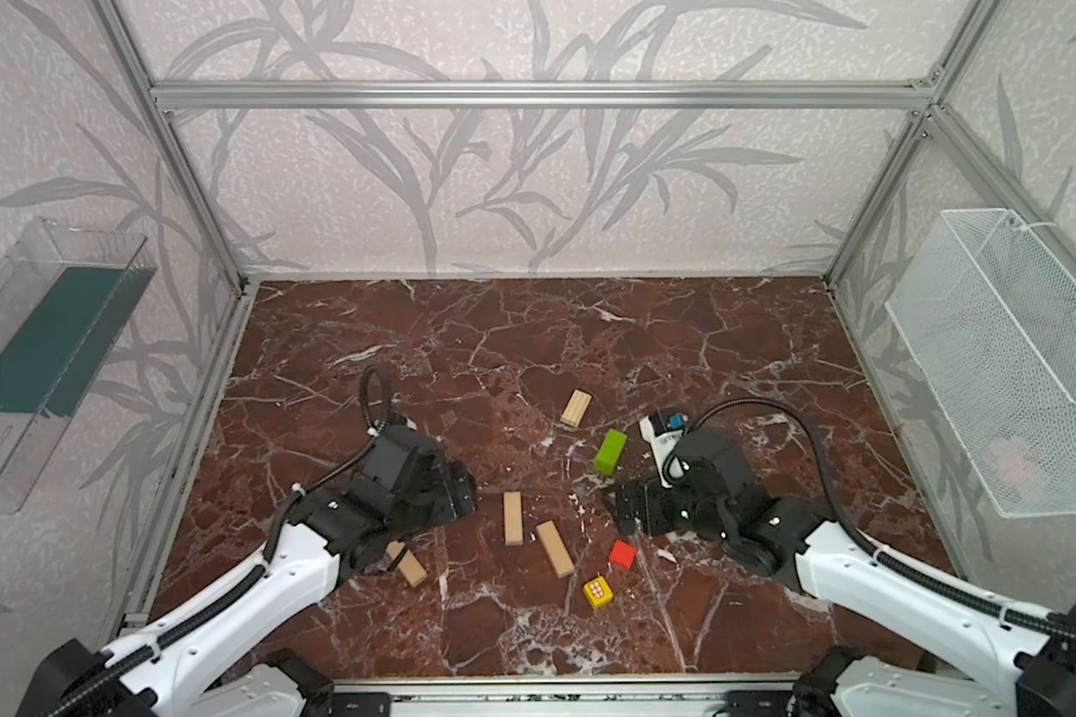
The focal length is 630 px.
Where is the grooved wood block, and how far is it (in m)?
(579, 400), 1.046 m
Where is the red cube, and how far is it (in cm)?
(623, 554), 88.7 cm
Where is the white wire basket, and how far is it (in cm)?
(1019, 410), 80.8 cm
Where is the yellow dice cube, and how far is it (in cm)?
(598, 591), 84.0 cm
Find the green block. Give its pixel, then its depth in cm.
(610, 449), 97.8 cm
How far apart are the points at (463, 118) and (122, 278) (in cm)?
55.5
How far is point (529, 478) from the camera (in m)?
0.969
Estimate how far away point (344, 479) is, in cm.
64.8
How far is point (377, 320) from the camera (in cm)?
117.1
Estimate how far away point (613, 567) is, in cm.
87.8
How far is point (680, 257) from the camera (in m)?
1.266
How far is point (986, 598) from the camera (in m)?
0.474
